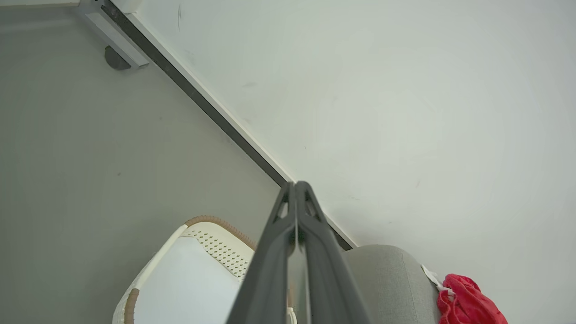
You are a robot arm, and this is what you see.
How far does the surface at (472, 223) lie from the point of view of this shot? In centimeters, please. Around 83.8 centimeters.
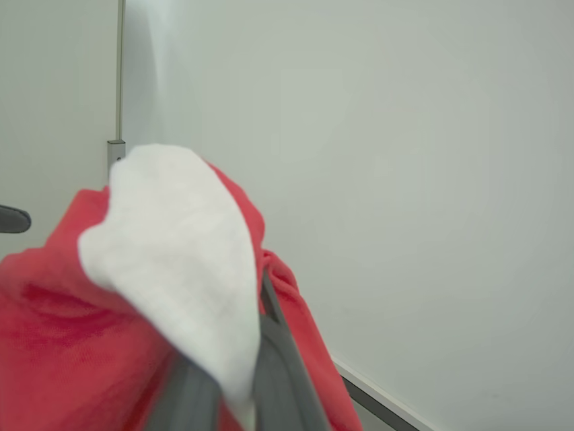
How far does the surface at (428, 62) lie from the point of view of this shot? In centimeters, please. Around 56.4 centimeters.
